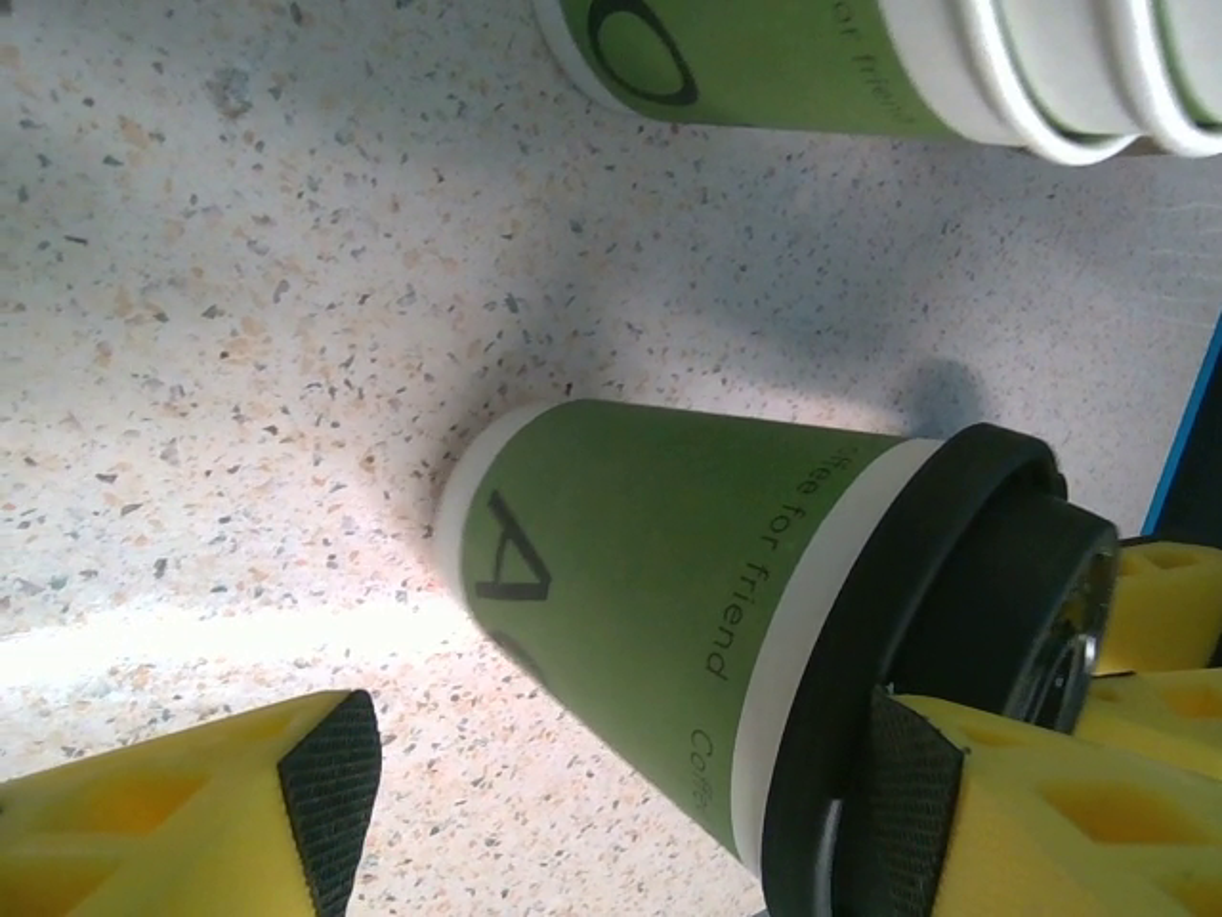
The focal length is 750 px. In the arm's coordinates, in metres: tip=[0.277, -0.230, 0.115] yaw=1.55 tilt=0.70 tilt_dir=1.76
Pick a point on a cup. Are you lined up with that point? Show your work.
Cup: pixel (669, 593)
Going straight down, the gripper lands at: (332, 489)
Offset right in the picture ≈ 0.024 m
Offset up in the picture ≈ 0.003 m
Picture right, in the arm's axes = (cos(yaw), sin(yaw)) = (cos(1.55), sin(1.55)) = (0.021, 1.000)
Picture up, in the arm's axes = (-sin(yaw), cos(yaw)) = (-1.000, 0.021)
Move = offset right · picture right + offset up · picture up = 0.024 · (0.021, 1.000) + 0.003 · (-1.000, 0.021) = (-0.002, 0.024) m
Target = tip + move = (0.277, -0.230) + (-0.002, 0.024) = (0.275, -0.206) m
Distance to move = √((-0.002)² + 0.024²) = 0.024 m
Lined up (within 0.02 m)? 0.024 ≥ 0.02, so no
